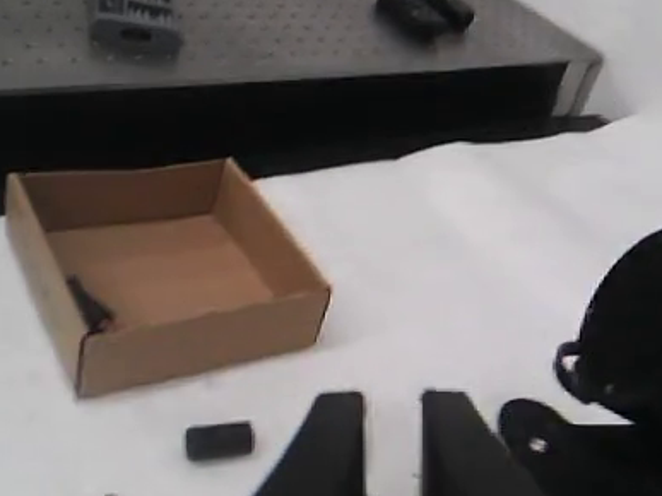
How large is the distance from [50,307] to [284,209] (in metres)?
0.226

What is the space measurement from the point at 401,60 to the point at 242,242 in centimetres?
32.3

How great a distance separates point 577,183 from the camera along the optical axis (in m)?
0.820

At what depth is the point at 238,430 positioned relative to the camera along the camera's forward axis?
0.454 metres

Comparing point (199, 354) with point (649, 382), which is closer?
point (649, 382)

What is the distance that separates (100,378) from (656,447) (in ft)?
0.982

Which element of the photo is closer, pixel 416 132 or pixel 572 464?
pixel 572 464

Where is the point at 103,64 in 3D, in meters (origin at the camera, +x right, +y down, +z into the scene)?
(-0.175, -0.142, 0.663)

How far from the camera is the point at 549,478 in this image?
0.771 ft

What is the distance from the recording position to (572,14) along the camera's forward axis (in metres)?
1.030

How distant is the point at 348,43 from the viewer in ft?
2.710

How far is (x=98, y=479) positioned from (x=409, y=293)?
0.862 ft

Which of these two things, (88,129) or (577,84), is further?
(577,84)

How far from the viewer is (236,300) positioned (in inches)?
22.03

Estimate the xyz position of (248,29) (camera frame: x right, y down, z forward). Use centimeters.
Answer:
(-7.6, -20.4, 79.0)

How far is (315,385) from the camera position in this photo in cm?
51.5

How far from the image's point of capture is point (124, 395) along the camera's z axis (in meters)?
0.476

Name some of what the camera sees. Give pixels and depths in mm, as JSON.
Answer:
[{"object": "sleeve", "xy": [219, 442], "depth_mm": 447}, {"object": "box", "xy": [202, 327], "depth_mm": 476}]
